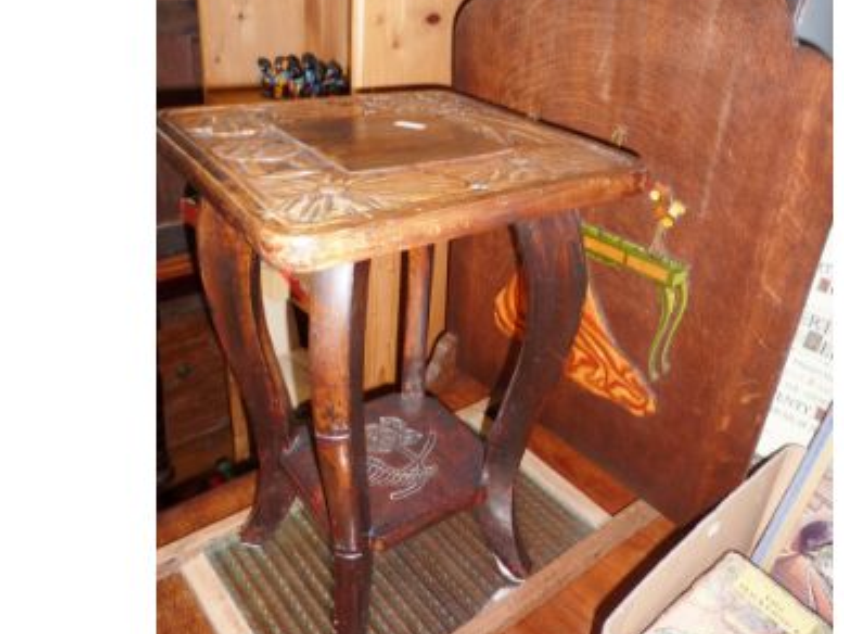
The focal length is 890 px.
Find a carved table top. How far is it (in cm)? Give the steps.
Pixel: (385, 172)
Edge pixels: (159, 146), (641, 172)
Size in the image = √((641 − 159)² + (172 − 146)²) = 483 px
Real size ≈ 43.3 cm
Distance = focal length × real size ÷ size in the image = 890 × 43.3 ÷ 483 = 79.8 cm
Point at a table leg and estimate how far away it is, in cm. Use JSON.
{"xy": [343, 452], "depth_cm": 83.7}
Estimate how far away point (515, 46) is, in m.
1.193
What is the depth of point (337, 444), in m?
0.832
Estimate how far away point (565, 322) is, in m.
0.947
